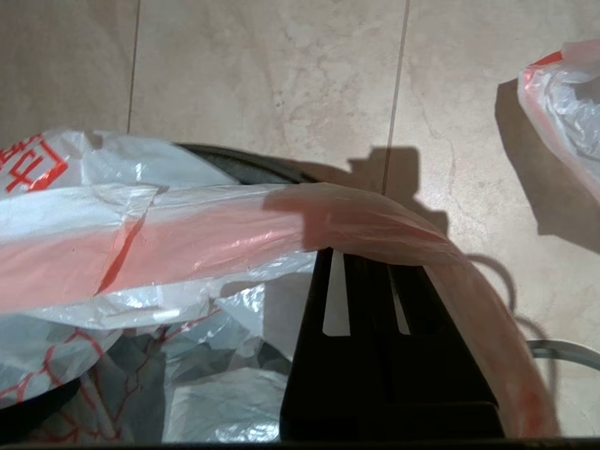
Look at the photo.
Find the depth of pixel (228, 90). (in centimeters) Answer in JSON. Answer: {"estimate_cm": 45.4}
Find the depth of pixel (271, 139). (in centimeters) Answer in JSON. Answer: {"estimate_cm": 44.3}
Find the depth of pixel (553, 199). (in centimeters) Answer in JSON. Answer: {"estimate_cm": 37.1}
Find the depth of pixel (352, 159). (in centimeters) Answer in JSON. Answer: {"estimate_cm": 42.0}
